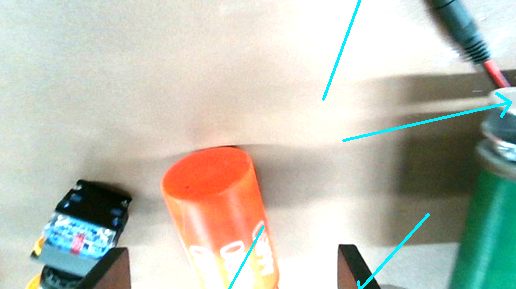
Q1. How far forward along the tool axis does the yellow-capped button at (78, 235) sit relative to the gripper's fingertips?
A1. 2.0 centimeters.

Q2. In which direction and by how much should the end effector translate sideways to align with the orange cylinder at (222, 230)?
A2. 0.7 centimeters left.

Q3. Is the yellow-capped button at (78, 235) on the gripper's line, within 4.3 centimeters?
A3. No.

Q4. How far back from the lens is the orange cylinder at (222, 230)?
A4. 16.6 centimeters.

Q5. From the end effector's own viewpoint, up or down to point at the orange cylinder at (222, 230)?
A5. Up.

